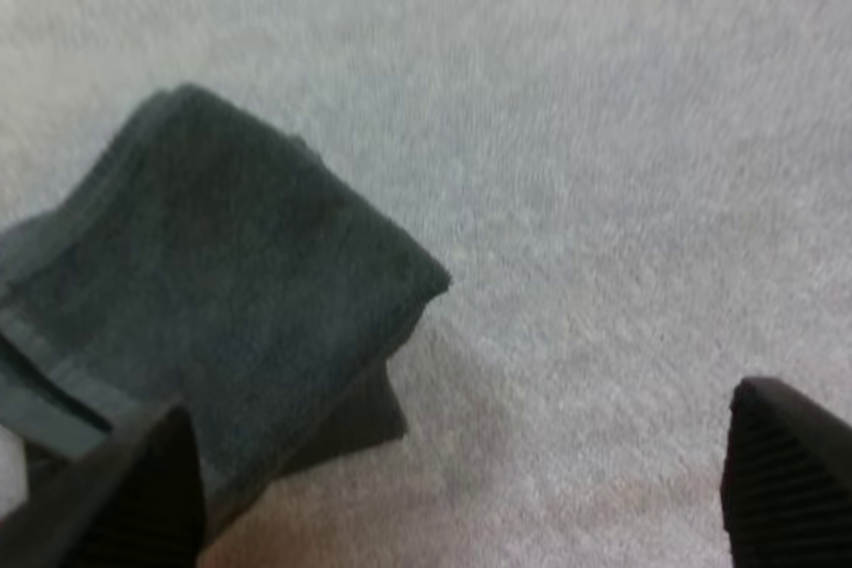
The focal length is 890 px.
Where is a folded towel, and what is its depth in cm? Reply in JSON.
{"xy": [199, 287], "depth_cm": 35.8}
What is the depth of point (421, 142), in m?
0.419
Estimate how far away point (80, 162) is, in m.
0.420
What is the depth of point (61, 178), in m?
0.417
